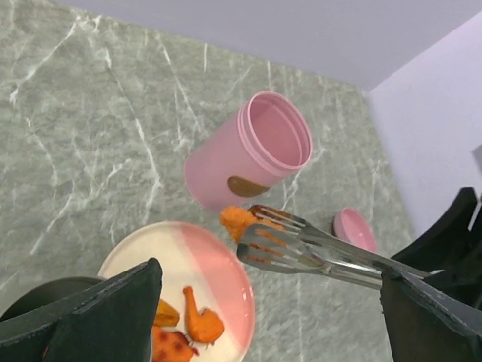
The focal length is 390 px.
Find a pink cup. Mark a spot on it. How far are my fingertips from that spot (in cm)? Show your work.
Where the fingertips would meet: pixel (269, 271), depth ≈ 14.9 cm
Pink cup: pixel (214, 178), depth ≈ 50.4 cm
Ahead = object depth − fingertip depth = 50.4 − 14.9 = 35.5 cm
Right of the fingertips ≈ -8.6 cm
Down from the fingertips ≈ -7.9 cm
Total distance = √(ahead² + right² + down²) = √(35.5² + (-8.6)² + (-7.9)²) = 37.4 cm
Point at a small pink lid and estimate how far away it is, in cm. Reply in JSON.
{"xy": [352, 228], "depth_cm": 76.1}
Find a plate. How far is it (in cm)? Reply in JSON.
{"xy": [195, 260], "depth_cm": 50.2}
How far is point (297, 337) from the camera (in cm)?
58.3
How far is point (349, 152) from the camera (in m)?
0.862
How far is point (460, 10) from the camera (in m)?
0.820
